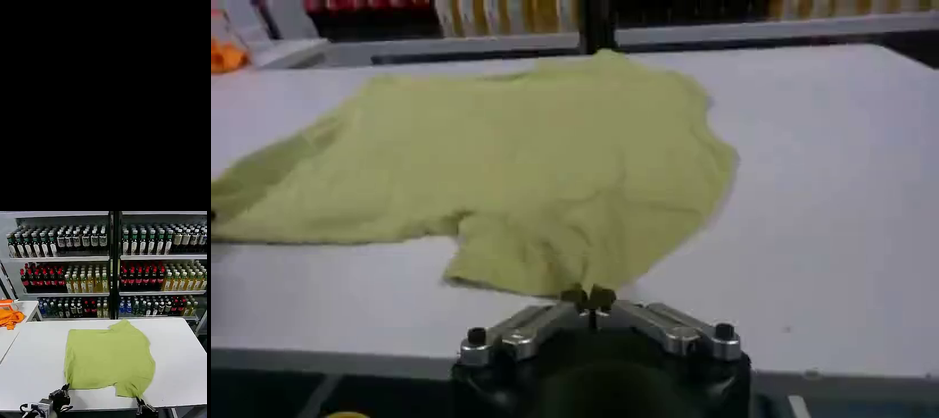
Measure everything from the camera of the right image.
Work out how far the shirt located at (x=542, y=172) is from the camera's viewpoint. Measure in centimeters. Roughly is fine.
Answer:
36 cm
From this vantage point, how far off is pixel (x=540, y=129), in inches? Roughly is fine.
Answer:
17 in
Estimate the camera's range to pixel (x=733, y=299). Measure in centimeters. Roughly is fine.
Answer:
23 cm
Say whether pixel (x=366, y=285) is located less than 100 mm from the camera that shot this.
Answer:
no
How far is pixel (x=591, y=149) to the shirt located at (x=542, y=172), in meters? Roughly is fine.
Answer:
0.06 m
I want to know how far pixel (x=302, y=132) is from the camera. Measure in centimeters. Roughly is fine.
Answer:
47 cm
